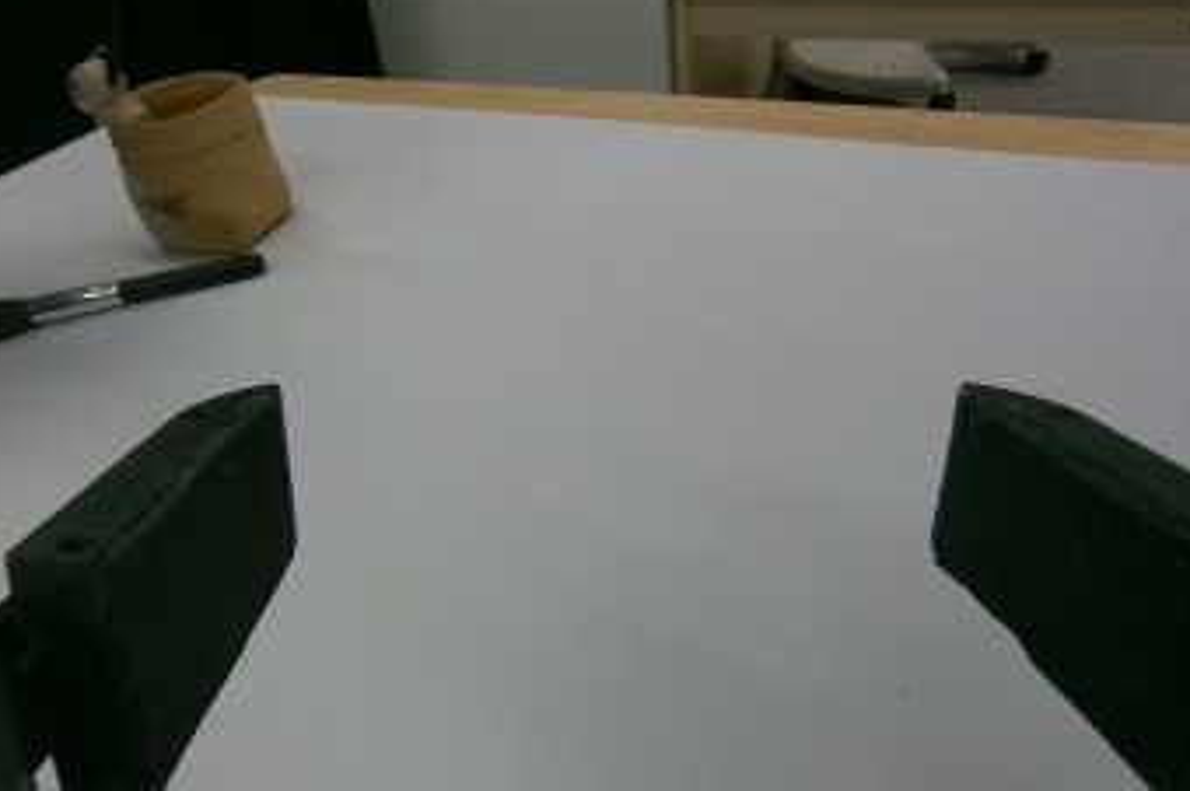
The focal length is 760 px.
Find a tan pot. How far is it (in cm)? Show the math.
Location: (204, 173)
Edges: (132, 192), (268, 138)
Size in the image = √((268 - 132)² + (192 - 138)²) = 146 px
True size ≈ 7.6 cm
Depth = focal length × true size / size in the image = 760 × 7.6 / 146 = 39.6 cm
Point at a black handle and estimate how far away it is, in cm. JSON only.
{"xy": [239, 267], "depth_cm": 38.6}
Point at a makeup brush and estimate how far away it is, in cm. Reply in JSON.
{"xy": [1, 320], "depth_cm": 37.4}
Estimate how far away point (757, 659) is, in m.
0.195
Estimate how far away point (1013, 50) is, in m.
1.859
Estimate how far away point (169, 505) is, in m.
0.068
